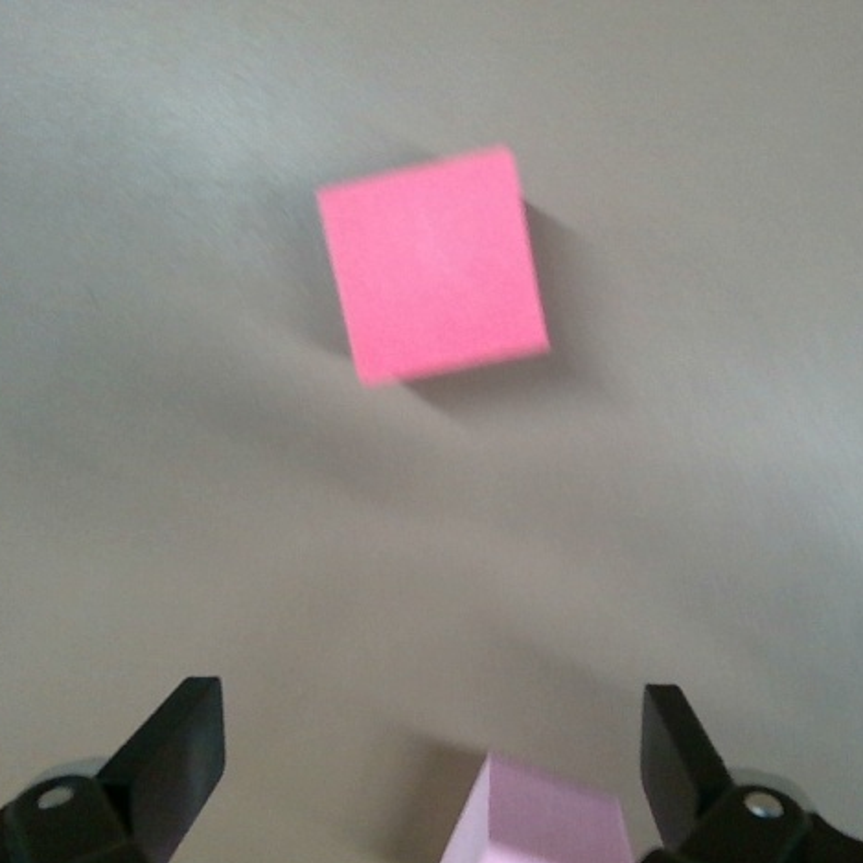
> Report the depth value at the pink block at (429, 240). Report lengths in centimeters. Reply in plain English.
Seen from the camera, the pink block at (429, 240) lies at a depth of 21.1 cm.
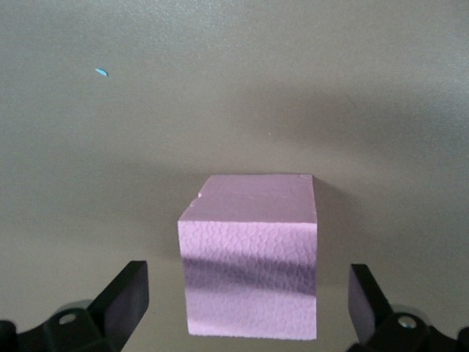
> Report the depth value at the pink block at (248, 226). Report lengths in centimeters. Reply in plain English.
Seen from the camera, the pink block at (248, 226) lies at a depth of 14.5 cm.
